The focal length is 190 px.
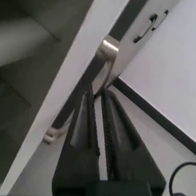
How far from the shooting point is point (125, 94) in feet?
4.142

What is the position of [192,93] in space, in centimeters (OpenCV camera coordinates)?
(53.0, -2.3, 109.7)

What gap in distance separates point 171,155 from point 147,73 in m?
0.484

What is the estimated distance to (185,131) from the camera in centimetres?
116.5

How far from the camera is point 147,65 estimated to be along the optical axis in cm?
114.2

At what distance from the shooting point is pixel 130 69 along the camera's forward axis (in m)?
1.190

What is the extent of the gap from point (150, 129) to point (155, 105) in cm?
16.4

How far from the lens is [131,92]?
123.7 cm

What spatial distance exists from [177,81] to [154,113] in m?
0.241

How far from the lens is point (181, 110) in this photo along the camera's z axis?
1.156 m

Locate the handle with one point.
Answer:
(108, 49)

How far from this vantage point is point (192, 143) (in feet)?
3.689

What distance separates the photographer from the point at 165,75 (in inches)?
44.11

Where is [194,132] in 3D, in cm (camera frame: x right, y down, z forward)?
(57.2, 21.0, 115.1)

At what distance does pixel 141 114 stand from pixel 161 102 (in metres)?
0.142
